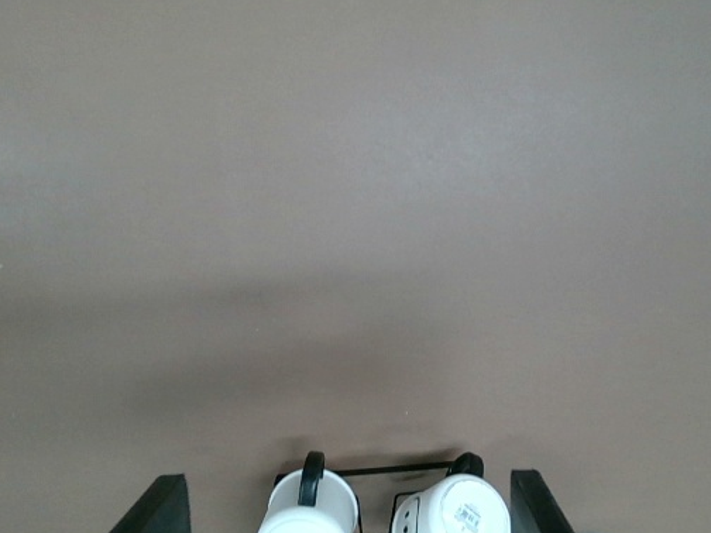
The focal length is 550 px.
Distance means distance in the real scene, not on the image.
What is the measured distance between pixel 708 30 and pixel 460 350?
0.426 meters

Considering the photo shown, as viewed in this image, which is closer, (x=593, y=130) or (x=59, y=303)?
(x=593, y=130)

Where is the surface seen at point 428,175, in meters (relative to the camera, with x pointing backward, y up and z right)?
(-0.583, 0.097, 0.078)

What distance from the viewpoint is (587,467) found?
0.619 meters

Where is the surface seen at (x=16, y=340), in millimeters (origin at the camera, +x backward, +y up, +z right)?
(-627, -83, -379)

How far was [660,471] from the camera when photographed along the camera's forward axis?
0.616 m

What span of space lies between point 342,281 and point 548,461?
1.054 ft

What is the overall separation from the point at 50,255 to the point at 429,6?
0.484m

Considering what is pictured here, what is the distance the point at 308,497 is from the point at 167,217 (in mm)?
325

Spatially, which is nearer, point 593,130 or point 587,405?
point 593,130

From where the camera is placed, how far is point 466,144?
577 millimetres

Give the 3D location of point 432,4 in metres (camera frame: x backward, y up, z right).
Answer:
(-0.560, 0.267, 0.079)

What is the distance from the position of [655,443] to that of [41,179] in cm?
74.9

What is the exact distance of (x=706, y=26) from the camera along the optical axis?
549 mm

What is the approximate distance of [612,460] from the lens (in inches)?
24.28

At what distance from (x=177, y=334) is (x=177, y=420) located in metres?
0.102

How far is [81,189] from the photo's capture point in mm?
601

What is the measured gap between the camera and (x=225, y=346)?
618 millimetres

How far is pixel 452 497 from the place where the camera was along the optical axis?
1.612ft

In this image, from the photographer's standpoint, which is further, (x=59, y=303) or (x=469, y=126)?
(x=59, y=303)

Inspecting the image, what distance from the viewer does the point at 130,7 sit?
0.574 m
